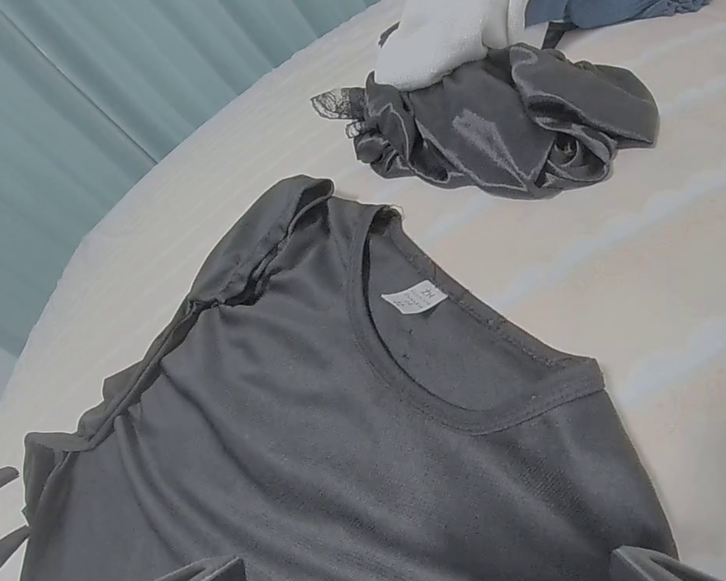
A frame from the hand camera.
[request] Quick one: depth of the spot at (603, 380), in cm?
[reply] 13.9 centimeters.
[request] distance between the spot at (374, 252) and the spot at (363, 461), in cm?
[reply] Just about 13.9 centimeters.
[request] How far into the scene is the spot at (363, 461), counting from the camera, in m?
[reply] Around 0.179 meters.
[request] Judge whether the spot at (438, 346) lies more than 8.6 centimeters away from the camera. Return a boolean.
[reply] True
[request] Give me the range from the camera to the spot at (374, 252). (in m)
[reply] About 0.269 meters from the camera.
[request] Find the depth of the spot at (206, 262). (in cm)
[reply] I'd estimate 35.9 centimeters.
